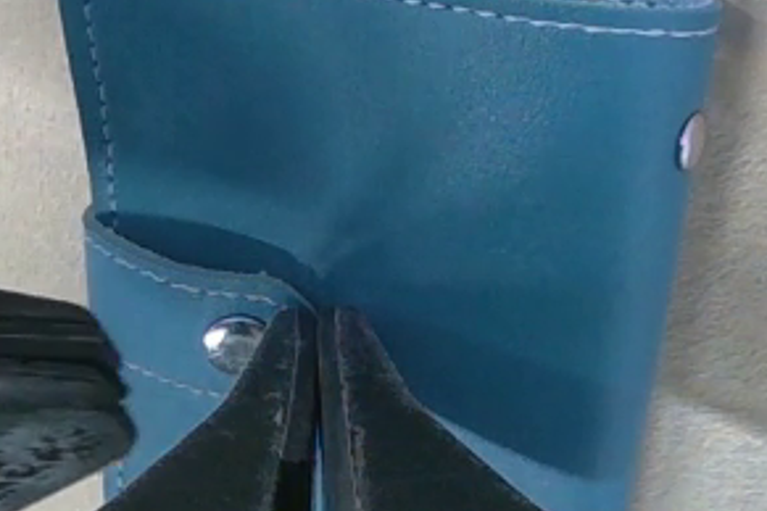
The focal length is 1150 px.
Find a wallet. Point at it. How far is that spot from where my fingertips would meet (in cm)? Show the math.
Where the fingertips would meet: at (317, 329), depth ≈ 15.0 cm
Wallet: at (388, 114), depth ≈ 13.7 cm
Forward = object depth - fingertip depth = 13.7 - 15.0 = -1.3 cm
Right of the fingertips ≈ 0.9 cm
Down from the fingertips ≈ -2.7 cm
Distance = √(forward² + right² + down²) = √((-1.3)² + 0.9² + (-2.7)²) = 3.1 cm
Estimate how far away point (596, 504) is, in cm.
14.7
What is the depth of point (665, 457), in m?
0.154
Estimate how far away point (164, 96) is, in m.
0.148
